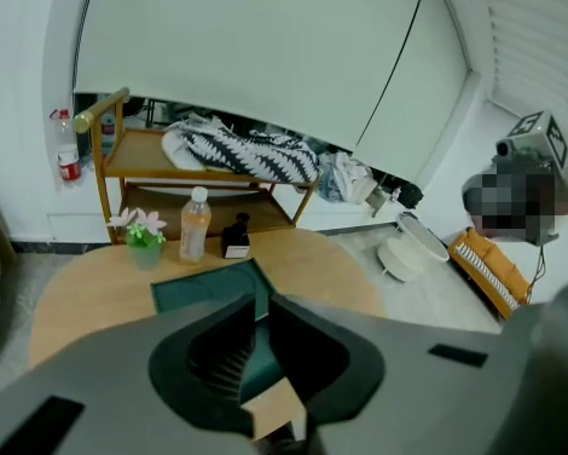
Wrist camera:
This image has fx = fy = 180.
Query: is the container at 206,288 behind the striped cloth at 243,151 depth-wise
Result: No
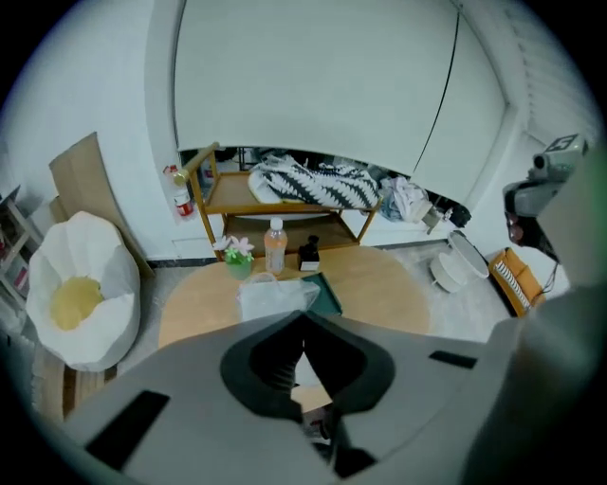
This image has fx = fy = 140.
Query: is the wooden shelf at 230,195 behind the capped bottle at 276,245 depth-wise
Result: Yes
